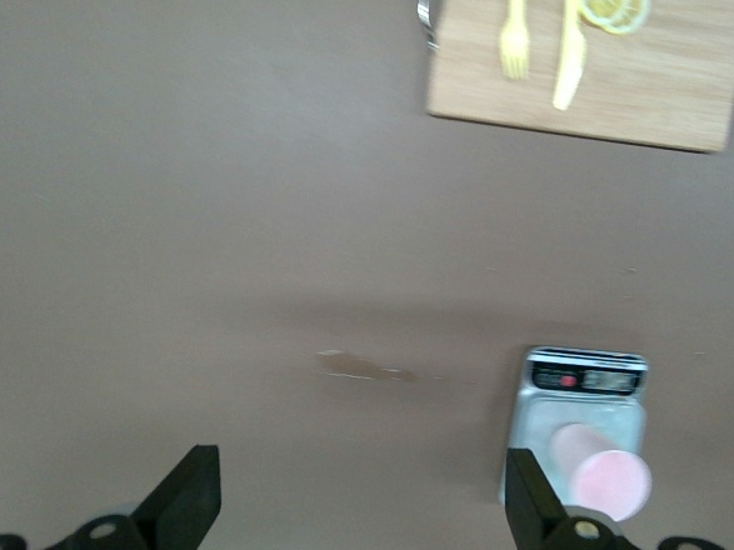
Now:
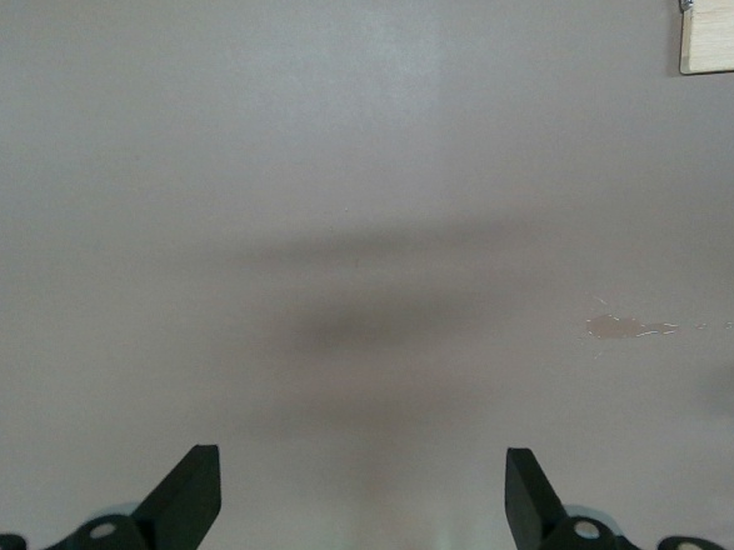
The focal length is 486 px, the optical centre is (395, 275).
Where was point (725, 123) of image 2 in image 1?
[468, 170]
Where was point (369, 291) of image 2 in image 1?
[74, 280]
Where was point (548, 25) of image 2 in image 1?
[290, 38]
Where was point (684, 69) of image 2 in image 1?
[428, 109]
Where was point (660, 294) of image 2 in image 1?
[396, 337]
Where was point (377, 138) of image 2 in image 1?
[97, 116]
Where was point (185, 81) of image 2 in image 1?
out of view
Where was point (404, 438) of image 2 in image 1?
[101, 454]
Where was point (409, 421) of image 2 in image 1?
[108, 435]
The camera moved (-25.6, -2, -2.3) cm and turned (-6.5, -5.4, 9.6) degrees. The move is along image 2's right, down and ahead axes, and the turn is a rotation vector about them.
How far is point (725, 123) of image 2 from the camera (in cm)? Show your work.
Same point in image 1: (468, 170)
Lens distortion: small
Without the rotation = (468, 170) rotated by (6.5, 5.4, -9.6) degrees = (494, 93)
Disparity in x = 494 - 725 = -231 px
Pixels from centre = 494 - 395 = 99 px
Depth = (focal length * move right - pixels from centre * move ahead) / disparity = (486 * (-25.6) - 99 * (-2.3)) / (-231) = (-12441.6 - (-227.7)) / (-231) = -12213.9 / (-231) = 52.9 cm
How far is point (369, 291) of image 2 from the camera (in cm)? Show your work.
Same point in image 1: (74, 280)
Lens distortion: small
Without the rotation = (74, 280) rotated by (6.5, 5.4, -9.6) degrees = (137, 273)
Disparity in x = 137 - 369 = -232 px
Pixels from centre = 137 - 395 = -258 px
Depth = (focal length * move right - pixels from centre * move ahead) / disparity = (486 * (-25.6) - (-258) * (-2.3)) / (-232) = (-12441.6 - 593.4) / (-232) = -13035 / (-232) = 56.2 cm
